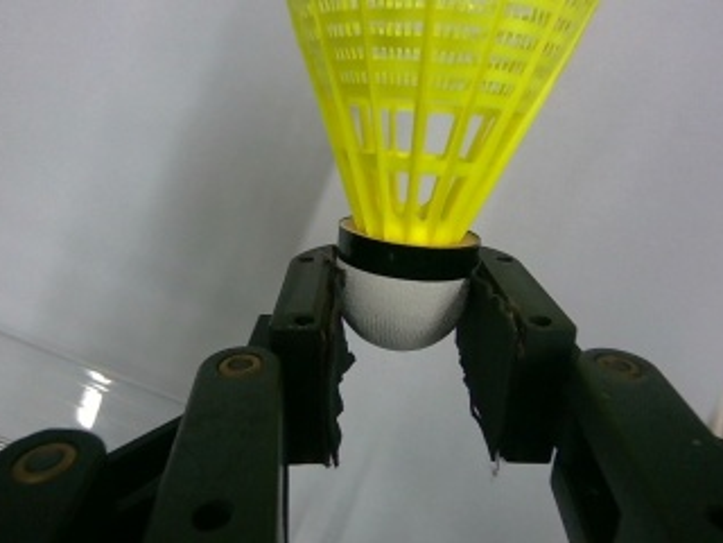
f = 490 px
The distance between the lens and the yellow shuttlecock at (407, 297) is 9 cm.
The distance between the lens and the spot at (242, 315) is 21 cm.
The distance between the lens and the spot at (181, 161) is 21 cm.
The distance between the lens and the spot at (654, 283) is 21 cm.
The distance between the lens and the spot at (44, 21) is 20 cm.
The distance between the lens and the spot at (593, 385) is 7 cm.
